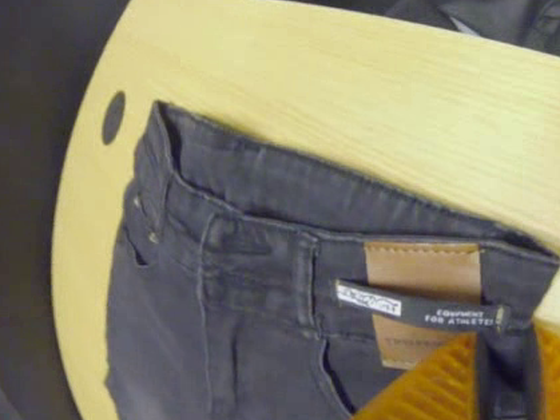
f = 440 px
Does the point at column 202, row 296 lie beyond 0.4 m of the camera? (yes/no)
No.

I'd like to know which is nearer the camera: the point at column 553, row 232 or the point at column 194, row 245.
The point at column 553, row 232.

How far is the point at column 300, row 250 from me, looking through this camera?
Roughly 0.186 m.

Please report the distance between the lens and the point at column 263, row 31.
Roughly 0.261 m.

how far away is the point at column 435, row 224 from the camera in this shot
Roughly 0.153 m.

